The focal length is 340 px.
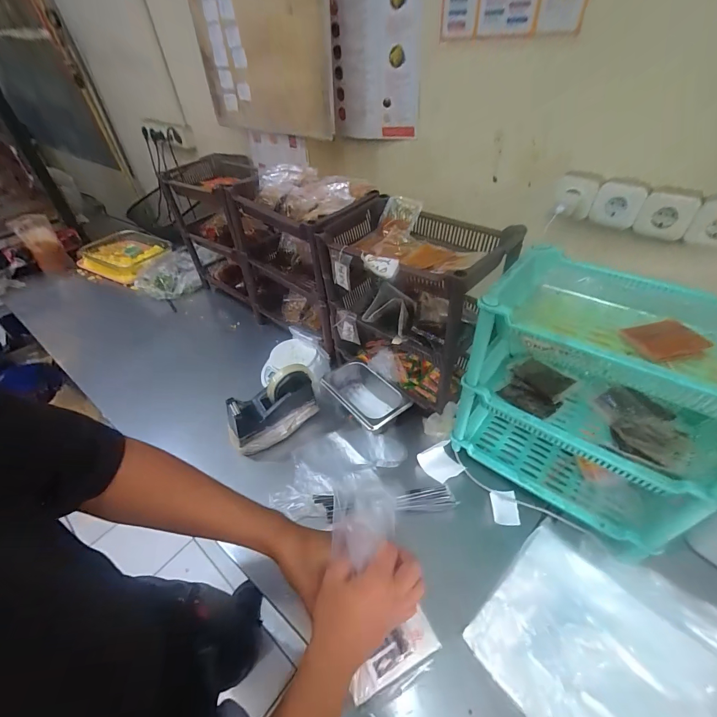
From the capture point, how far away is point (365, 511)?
0.552m

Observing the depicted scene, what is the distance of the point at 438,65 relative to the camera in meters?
0.789

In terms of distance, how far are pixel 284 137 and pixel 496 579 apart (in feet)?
4.489

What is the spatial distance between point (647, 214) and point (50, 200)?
1.965 metres

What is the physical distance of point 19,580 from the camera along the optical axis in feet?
1.389

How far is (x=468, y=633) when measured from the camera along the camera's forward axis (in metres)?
0.427

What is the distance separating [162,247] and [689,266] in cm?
151.7

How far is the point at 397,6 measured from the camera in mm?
749

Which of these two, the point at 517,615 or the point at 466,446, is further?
the point at 466,446

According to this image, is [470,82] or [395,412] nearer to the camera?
[395,412]

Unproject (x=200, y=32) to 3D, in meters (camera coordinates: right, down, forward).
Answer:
(-0.688, -1.417, 1.494)

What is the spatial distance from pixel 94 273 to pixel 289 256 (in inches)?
30.70

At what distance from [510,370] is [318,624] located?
43.8 cm

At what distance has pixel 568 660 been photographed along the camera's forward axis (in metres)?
0.400

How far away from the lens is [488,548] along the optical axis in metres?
0.501

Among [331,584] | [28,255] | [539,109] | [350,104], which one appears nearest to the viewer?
[331,584]

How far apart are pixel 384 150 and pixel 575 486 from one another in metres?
0.980

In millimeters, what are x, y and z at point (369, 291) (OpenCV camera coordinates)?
(24, -143, 737)

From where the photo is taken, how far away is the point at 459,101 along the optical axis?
2.769 ft

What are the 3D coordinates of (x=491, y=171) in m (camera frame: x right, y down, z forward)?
(0.317, -0.445, 0.820)

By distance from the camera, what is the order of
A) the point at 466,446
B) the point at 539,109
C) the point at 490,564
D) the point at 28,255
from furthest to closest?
the point at 28,255 > the point at 539,109 > the point at 466,446 > the point at 490,564

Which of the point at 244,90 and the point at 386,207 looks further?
the point at 244,90

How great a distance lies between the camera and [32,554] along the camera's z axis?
44.4cm
